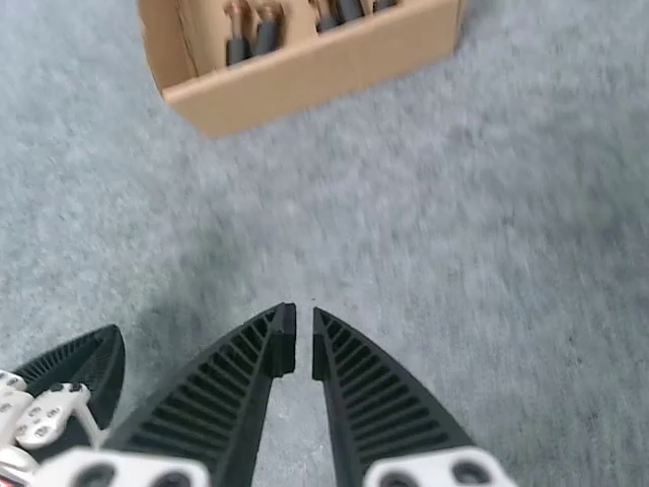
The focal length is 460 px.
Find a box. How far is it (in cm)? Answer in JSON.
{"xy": [304, 76], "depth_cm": 29.3}
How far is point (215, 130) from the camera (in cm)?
33.2
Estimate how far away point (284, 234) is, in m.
0.32
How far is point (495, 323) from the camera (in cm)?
28.7
